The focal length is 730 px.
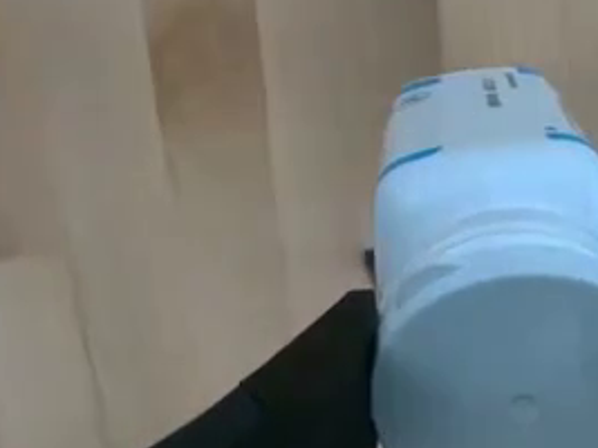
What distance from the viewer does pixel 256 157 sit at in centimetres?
34.4

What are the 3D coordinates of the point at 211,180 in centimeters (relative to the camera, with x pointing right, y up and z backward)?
(-3.8, 2.0, -34.4)

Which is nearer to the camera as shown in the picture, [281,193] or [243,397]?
[243,397]

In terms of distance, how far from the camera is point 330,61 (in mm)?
335

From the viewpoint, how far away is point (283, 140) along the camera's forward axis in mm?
343

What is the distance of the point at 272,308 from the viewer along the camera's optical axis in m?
0.365

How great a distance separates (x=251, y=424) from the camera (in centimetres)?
6.9

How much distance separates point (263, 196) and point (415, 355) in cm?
26.7

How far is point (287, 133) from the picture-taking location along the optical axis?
0.342 meters

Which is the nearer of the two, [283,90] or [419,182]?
[419,182]

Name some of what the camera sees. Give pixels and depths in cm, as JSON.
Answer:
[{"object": "blue-edged label", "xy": [482, 115], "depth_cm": 12.3}]

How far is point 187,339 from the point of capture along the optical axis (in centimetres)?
36.4

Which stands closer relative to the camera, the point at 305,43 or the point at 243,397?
the point at 243,397

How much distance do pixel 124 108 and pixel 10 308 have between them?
102mm

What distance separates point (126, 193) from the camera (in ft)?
1.122

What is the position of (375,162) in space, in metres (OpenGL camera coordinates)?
(0.037, 0.030, -0.350)

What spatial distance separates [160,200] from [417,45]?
0.448ft
